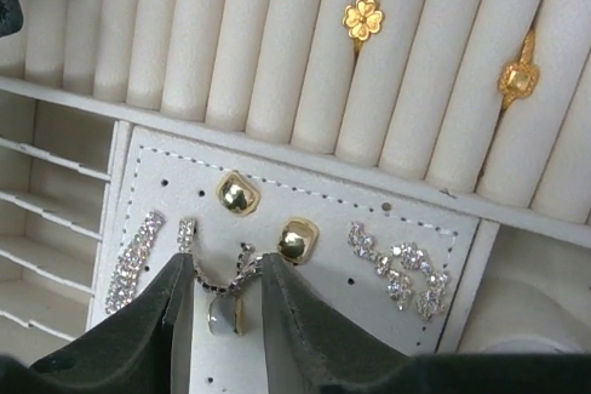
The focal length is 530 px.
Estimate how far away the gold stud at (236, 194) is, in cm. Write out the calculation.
Physical size ~ 1.2 cm
Edges: (221, 182), (254, 209)
Size in the image = sqrt((254 - 221)**2 + (209 - 182)**2) = 43 px
Distance from the camera = focal length * physical size / size in the image = 530 * 1.2 / 43 = 14.8 cm
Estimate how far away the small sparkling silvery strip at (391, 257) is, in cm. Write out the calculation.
Physical size ~ 3.1 cm
Edges: (358, 222), (443, 312)
Size in the image = sqrt((443 - 358)**2 + (312 - 222)**2) = 124 px
Distance from the camera = focal length * physical size / size in the image = 530 * 3.1 / 124 = 13.2 cm
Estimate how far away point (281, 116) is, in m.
0.147
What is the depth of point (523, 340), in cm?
13.1
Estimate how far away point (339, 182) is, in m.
0.142
